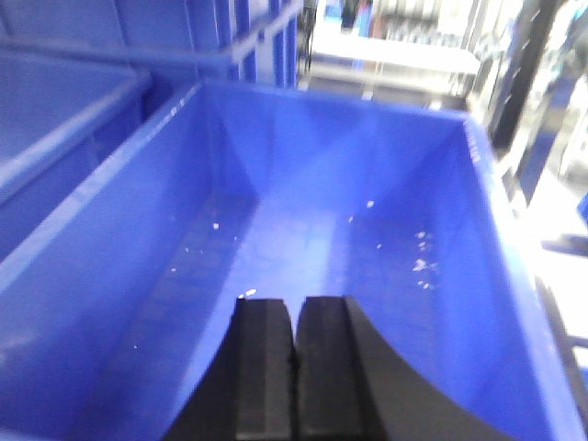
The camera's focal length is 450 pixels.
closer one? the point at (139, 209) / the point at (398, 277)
The point at (139, 209)
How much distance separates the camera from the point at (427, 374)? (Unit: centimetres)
Approximately 44.7 cm
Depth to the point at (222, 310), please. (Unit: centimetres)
Approximately 48.8 cm
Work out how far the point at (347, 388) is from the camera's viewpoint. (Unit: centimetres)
Approximately 8.3 cm
